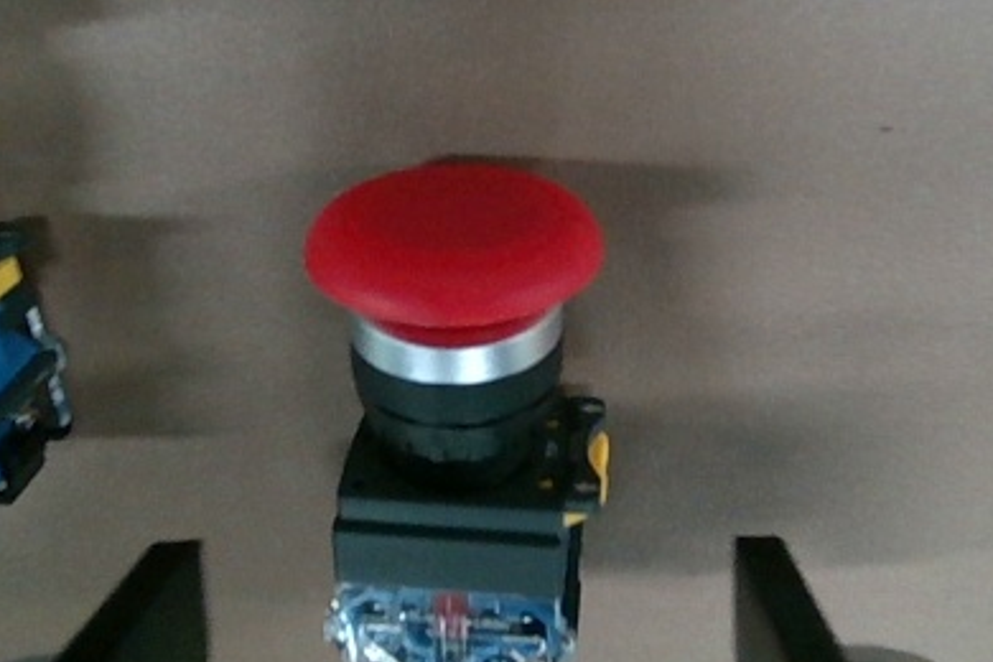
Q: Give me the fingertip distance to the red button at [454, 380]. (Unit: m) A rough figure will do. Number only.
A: 0.05
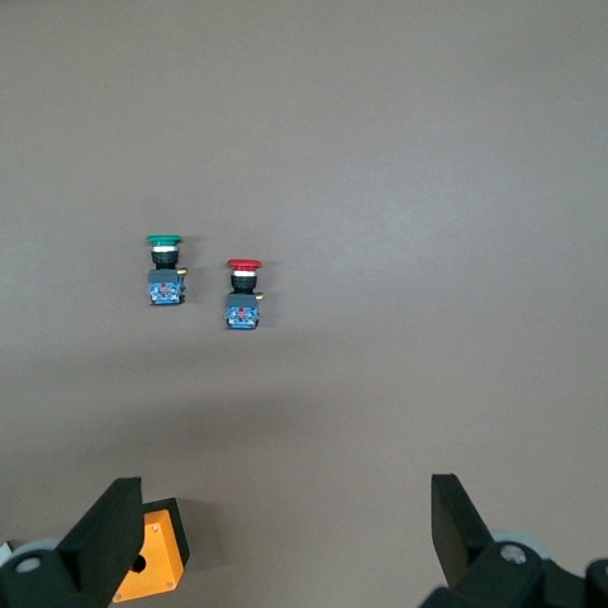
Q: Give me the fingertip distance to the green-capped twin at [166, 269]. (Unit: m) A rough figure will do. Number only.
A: 0.43
